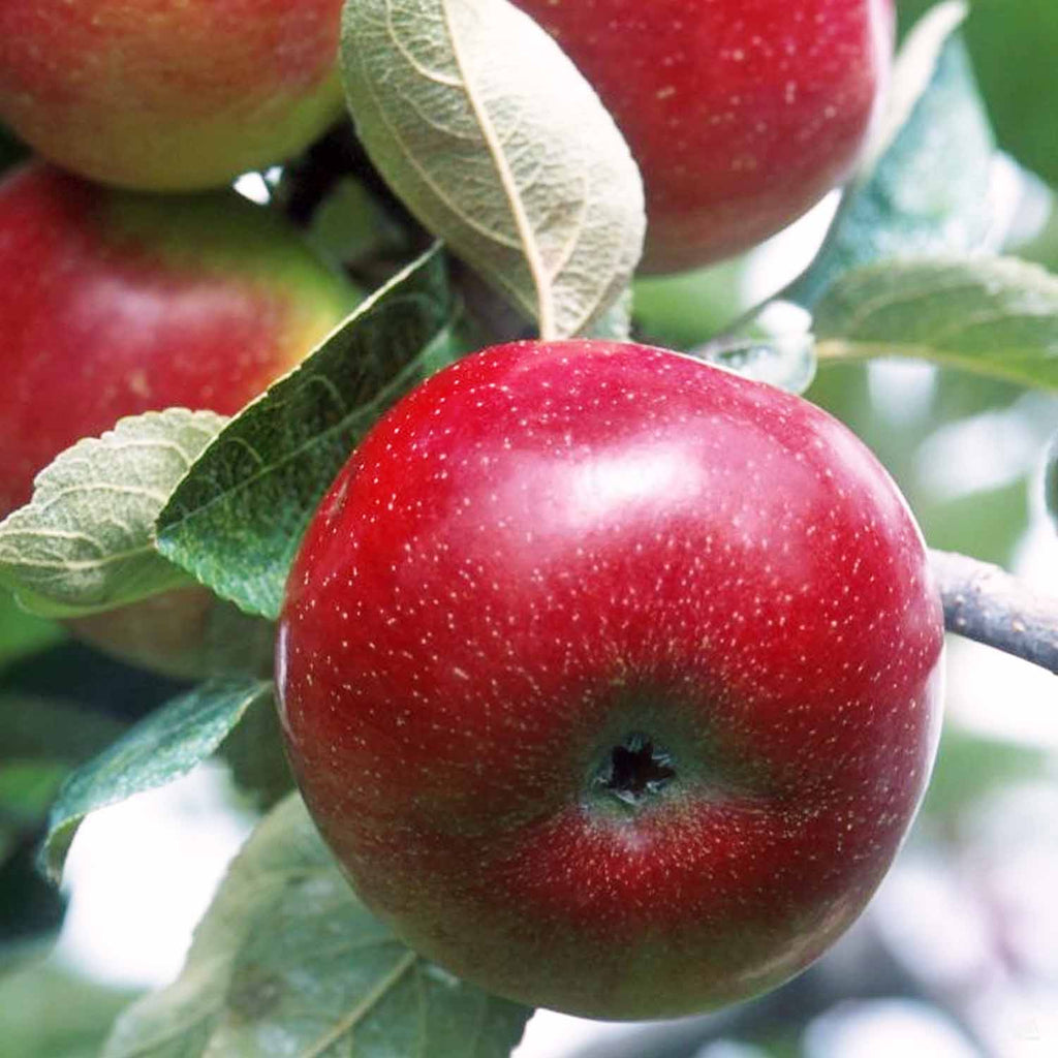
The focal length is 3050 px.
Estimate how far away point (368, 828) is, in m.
0.331
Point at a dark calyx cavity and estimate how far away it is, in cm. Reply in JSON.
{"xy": [635, 769], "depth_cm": 33.7}
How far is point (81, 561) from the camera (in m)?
0.361
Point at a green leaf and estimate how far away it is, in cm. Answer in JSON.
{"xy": [304, 440], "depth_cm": 36.9}
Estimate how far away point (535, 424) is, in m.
0.329
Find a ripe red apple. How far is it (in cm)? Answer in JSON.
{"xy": [611, 675], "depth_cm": 32.0}
